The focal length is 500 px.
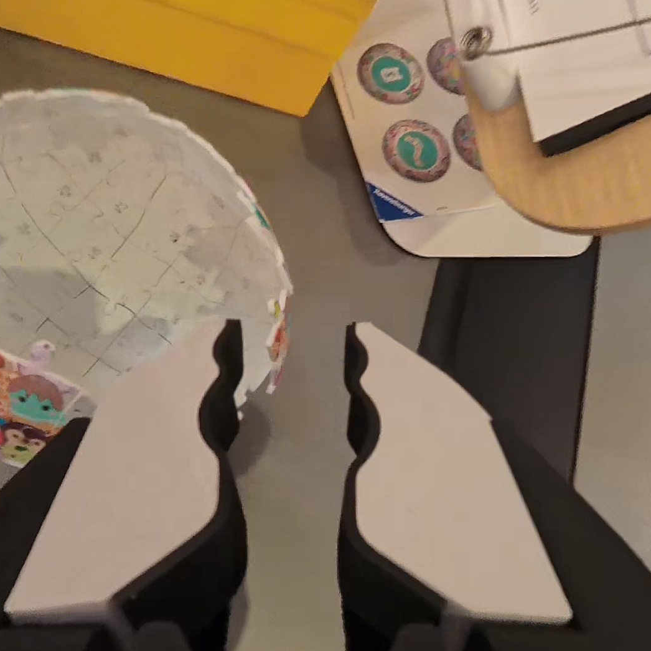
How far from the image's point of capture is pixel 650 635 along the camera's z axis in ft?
0.195

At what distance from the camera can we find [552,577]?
0.065m

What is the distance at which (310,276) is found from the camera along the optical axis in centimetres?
29.1

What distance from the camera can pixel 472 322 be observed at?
318 mm

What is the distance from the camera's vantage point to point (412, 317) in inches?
12.01

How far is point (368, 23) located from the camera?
362 mm

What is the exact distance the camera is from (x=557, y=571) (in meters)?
0.066

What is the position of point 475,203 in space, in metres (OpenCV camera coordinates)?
(0.094, -0.074, 0.336)

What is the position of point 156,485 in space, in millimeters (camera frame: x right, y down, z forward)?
(-27, 26, 75)

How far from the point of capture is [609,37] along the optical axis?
7.05 inches

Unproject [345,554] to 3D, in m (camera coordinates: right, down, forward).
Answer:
(0.003, 0.035, 0.072)

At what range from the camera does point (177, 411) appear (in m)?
0.090
